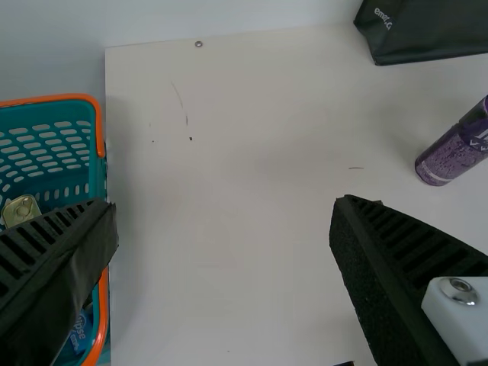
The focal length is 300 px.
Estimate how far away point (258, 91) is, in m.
0.510
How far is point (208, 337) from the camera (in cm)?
34.8
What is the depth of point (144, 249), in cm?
38.8
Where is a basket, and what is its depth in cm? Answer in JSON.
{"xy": [97, 172], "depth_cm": 37.7}
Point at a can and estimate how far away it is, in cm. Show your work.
Pixel: (451, 156)
Edges: (448, 130), (477, 163)
Size in the image = sqrt((477 - 448)**2 + (163 - 130)**2) = 44 px
Real size ~ 5.5 cm
Distance = focal length * real size / size in the image = 300 * 5.5 / 44 = 37.5 cm
